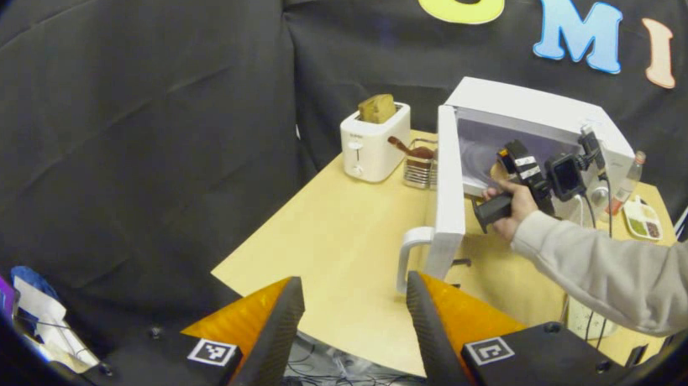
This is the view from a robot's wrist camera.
From this vantage point, how far off is the spot at (158,20), in centimeters?
Answer:
45.0 centimeters
Find the distance between the spot at (247,353) and the camera. (Unit: centimeters)
Answer:
7.6 centimeters
Say which is nearer to the lens: the spot at (526,291) or the spot at (198,177).
Answer:
the spot at (526,291)
Camera-to-spot at (311,268) range, in centimeters?
Answer:
51.7 centimeters
I'd like to know which is nearer the camera: the spot at (402,59) or the spot at (513,271).
Answer:
the spot at (513,271)
I'd like to know the distance between the spot at (513,271) and the spot at (526,291). (Unit: centimeters)
Answer:
6.0 centimeters
